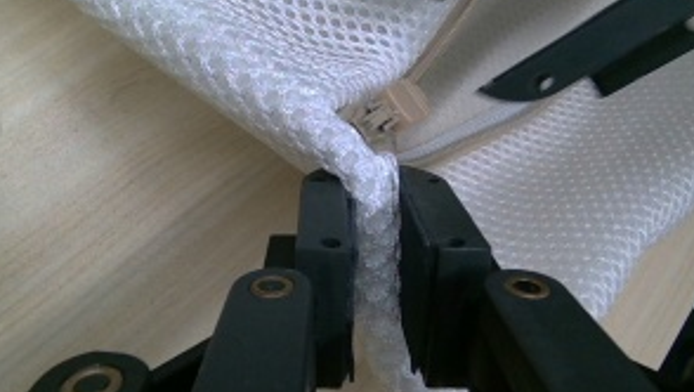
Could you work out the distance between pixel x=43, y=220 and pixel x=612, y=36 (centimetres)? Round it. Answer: Roughly 13 centimetres in a straight line.
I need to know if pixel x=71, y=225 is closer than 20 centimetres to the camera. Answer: Yes.
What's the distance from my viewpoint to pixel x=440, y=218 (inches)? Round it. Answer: Roughly 3 inches.
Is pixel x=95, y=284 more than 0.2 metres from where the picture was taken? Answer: No.
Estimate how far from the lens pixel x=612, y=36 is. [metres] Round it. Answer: Looks like 0.10 metres.
